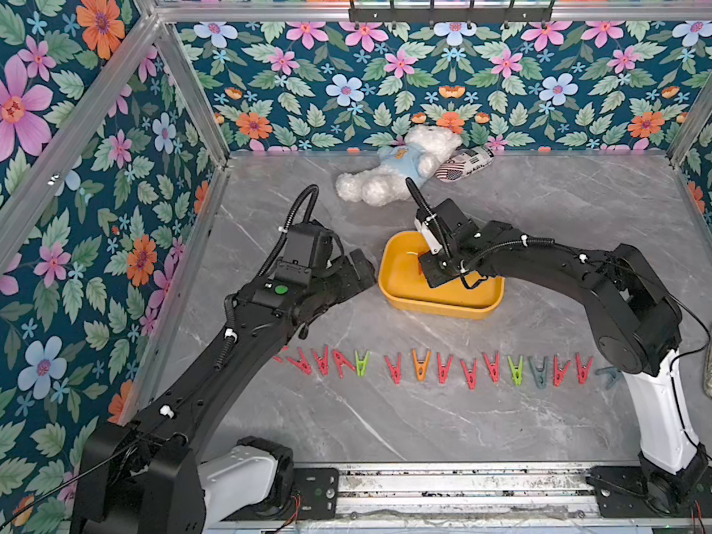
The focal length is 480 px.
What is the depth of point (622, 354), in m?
0.55
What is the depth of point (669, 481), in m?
0.65
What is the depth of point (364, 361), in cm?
88.0
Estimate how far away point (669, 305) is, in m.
0.57
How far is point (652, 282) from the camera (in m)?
0.57
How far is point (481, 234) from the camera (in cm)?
74.6
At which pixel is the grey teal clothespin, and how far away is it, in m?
(539, 375), 0.861 m
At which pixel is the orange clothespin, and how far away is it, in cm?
(420, 365), 87.4 cm
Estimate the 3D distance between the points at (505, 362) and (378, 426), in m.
0.25
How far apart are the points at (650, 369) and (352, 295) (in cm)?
43.2
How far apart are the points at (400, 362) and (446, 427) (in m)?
0.14
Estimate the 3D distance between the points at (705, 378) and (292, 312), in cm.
73.9
